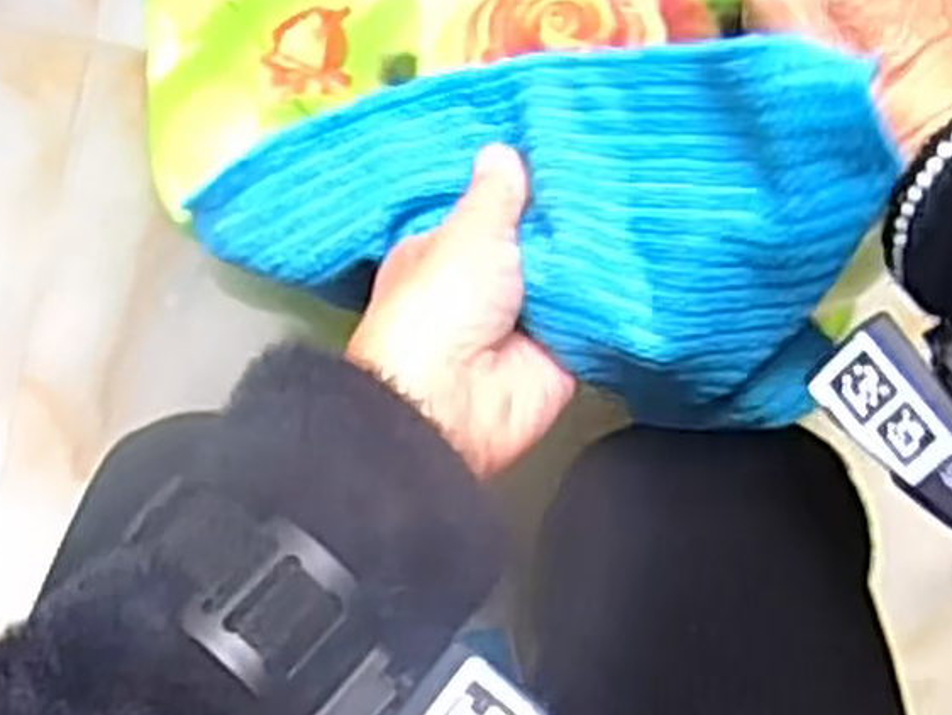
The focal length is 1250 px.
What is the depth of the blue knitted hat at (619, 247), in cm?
39.7
